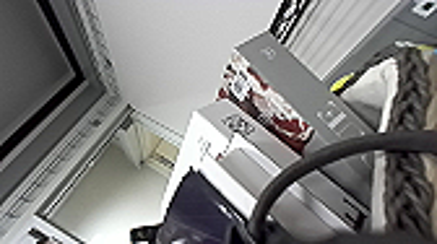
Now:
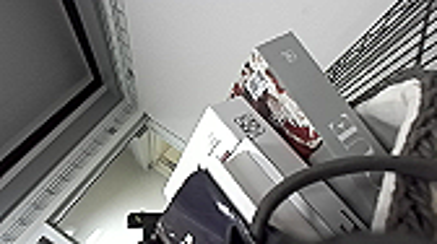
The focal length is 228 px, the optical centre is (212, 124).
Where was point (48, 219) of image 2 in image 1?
[37, 211]
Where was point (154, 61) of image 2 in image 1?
[128, 45]
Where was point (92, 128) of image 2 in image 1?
[77, 121]
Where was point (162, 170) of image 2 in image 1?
[154, 165]
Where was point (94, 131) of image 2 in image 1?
[79, 123]
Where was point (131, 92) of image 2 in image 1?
[112, 84]
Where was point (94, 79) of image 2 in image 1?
[76, 75]
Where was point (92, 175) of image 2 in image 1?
[80, 166]
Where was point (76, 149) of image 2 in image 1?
[62, 141]
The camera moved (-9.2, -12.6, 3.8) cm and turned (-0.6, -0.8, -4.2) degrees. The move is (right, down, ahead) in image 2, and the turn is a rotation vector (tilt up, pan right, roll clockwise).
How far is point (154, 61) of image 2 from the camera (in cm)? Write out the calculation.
In image 1: (128, 45)
Lens distortion: small
Corrected for the turn = (128, 45) rotated by (0.6, 0.8, 4.2) degrees = (137, 37)
Disparity in y = 37 - 61 = -24 px
Pixels from centre = 37 - 124 = -87 px
Depth = (focal length · move down - pixels from centre · move ahead) / disparity = (228 · (-12.6) - (-87) · 3.8) / (-24) = (-2872.8 - (-330.6)) / (-24) = -2542.2 / (-24) = 105.9 cm
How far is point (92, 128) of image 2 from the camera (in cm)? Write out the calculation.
In image 1: (77, 121)
Lens distortion: small
Corrected for the turn = (77, 121) rotated by (0.6, 0.8, 4.2) degrees = (82, 109)
Disparity in y = 109 - 128 = -19 px
Pixels from centre = 109 - 124 = -15 px
Depth = (focal length · move down - pixels from centre · move ahead) / disparity = (228 · (-12.6) - (-15) · 3.8) / (-19) = (-2872.8 - (-57)) / (-19) = -2815.8 / (-19) = 148.2 cm
